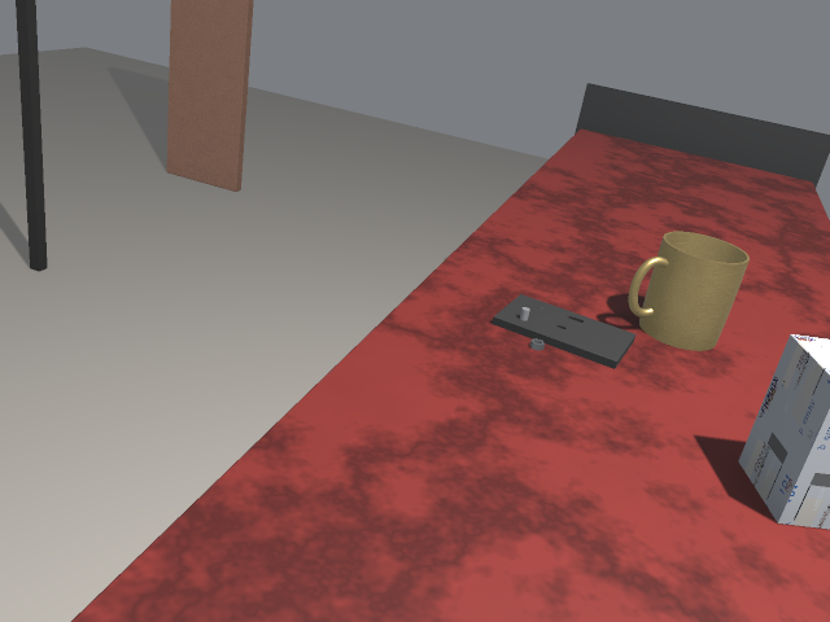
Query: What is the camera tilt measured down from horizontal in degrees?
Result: 25
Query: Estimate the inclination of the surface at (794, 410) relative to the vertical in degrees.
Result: 0
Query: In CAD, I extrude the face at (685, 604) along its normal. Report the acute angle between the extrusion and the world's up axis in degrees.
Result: 0
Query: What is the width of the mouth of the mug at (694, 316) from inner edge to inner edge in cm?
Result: 9
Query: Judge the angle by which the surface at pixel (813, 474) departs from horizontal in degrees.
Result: 90
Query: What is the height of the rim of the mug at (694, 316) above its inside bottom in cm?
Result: 10
